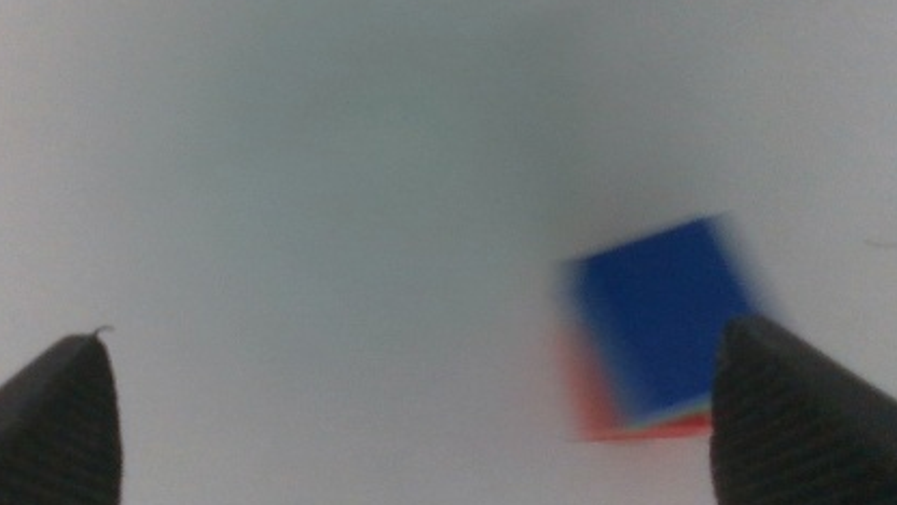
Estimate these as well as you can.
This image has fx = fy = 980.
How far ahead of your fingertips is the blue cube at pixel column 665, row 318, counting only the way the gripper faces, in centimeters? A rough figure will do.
14 cm
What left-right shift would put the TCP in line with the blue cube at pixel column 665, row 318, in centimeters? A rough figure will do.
8 cm to the right
